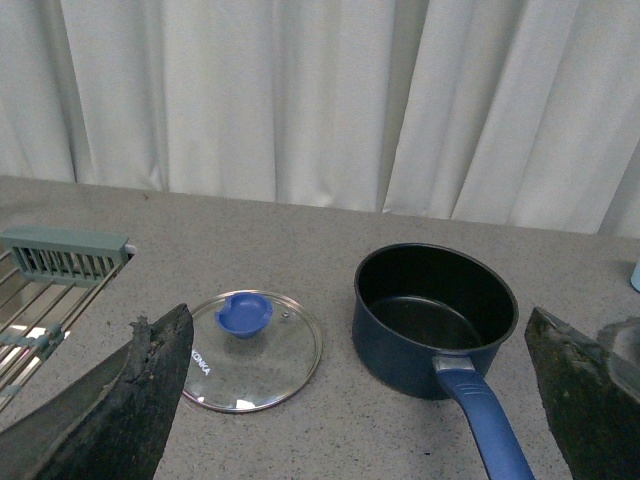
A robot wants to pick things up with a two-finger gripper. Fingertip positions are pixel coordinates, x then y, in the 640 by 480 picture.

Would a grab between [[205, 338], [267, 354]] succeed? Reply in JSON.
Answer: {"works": true}

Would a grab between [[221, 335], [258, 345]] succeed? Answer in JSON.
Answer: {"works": false, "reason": "too_narrow"}

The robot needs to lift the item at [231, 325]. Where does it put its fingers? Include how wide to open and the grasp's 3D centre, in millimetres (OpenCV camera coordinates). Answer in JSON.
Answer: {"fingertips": [[206, 337], [282, 329]], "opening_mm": 81, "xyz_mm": [-81, 94, 432]}

